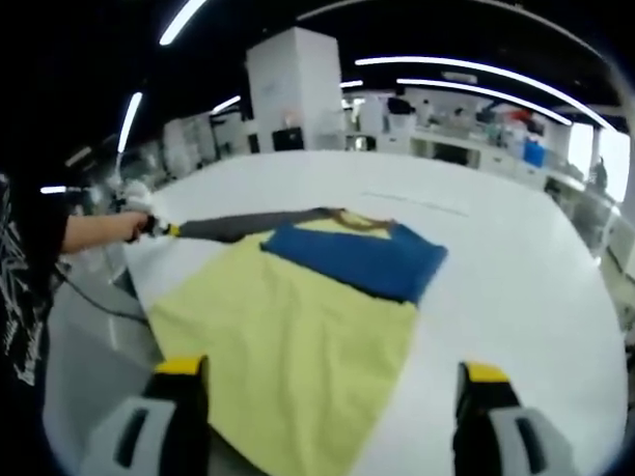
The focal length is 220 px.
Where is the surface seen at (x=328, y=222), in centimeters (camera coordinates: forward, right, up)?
(43.6, 2.2, 3.1)

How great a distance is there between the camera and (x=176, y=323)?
0.260 meters

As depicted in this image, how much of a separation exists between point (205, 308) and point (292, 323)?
0.140 metres

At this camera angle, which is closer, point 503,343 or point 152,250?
point 503,343

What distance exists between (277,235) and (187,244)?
0.248m

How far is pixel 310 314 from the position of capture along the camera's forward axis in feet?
0.811

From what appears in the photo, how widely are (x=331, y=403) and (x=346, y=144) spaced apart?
117.89 inches

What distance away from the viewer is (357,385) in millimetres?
167

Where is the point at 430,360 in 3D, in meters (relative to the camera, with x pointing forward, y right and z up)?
(0.173, 0.113, -0.121)

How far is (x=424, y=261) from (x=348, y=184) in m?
0.415

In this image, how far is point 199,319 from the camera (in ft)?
0.860

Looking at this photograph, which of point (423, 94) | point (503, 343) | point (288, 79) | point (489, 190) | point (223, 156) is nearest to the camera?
point (503, 343)

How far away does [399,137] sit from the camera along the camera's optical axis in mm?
2100

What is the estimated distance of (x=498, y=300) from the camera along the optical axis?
8.15 inches

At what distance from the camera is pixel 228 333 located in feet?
0.786

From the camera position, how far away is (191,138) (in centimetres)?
446.2

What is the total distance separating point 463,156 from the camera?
7.909ft

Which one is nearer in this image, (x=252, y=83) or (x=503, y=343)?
(x=503, y=343)

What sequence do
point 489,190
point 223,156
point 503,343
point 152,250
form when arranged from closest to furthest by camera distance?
point 503,343, point 152,250, point 489,190, point 223,156

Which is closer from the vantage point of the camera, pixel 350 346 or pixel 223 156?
pixel 350 346

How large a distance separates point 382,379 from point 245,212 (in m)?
0.510

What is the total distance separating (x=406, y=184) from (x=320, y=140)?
254.0 cm

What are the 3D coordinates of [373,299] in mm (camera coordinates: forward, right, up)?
(253, 68, -74)
